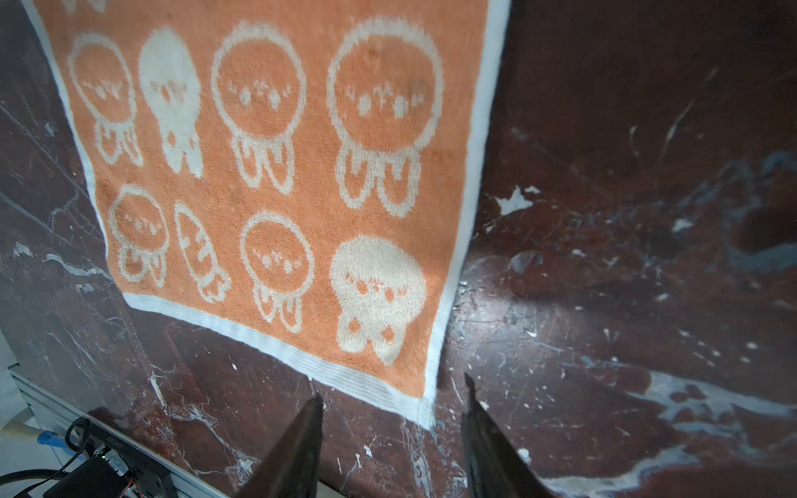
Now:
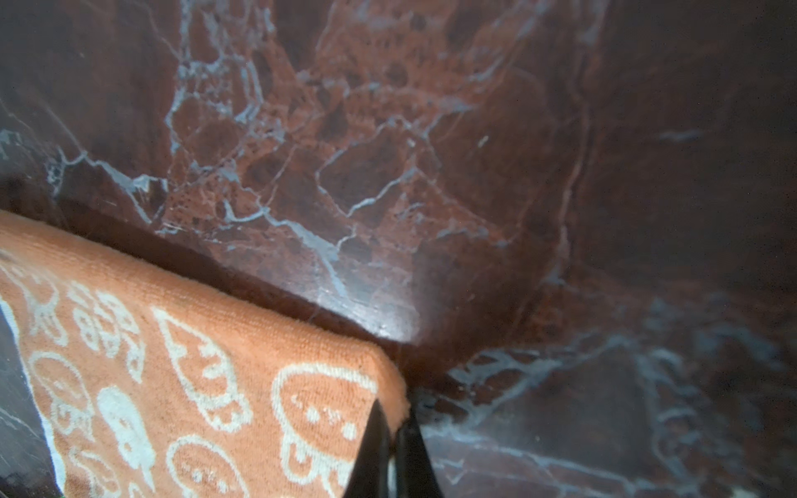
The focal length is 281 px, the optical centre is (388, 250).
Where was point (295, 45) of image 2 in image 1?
out of view
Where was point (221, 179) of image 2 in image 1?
out of view
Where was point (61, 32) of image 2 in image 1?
out of view
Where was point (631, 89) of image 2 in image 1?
out of view
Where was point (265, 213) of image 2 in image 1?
out of view
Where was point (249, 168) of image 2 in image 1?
out of view
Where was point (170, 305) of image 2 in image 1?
out of view
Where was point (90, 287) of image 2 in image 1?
out of view
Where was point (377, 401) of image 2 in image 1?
moved
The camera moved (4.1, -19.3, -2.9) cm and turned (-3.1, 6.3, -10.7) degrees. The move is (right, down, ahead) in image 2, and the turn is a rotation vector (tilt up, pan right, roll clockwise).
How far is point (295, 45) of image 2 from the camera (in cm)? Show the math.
In image 1: out of view, so can't triangulate
Depth by eye ≈ 7.2 cm
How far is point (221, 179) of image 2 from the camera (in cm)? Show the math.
In image 1: out of view, so can't triangulate
Depth by eye ≈ 9.3 cm
